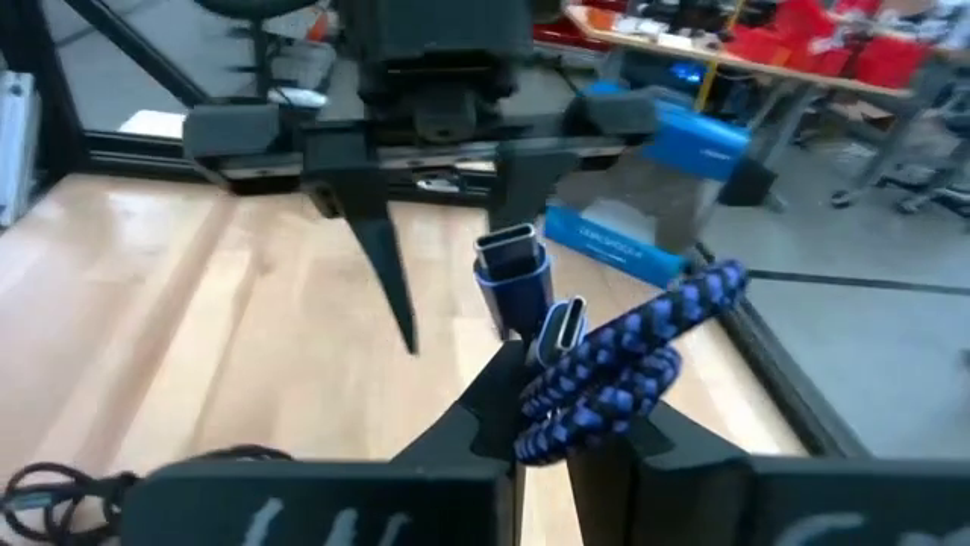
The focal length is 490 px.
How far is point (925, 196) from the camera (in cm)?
299.5
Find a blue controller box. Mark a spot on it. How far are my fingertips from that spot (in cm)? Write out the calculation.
Where the fingertips would meet: pixel (534, 358), depth ≈ 10.9 cm
Blue controller box: pixel (628, 211), depth ≈ 54.7 cm
Forward = object depth - fingertip depth = 54.7 - 10.9 = 43.8 cm
Right of the fingertips ≈ 14.7 cm
Down from the fingertips ≈ -8.9 cm
Distance = √(forward² + right² + down²) = √(43.8² + 14.7² + (-8.9)²) = 47.1 cm
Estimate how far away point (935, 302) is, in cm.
219.6
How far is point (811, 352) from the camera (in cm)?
174.7
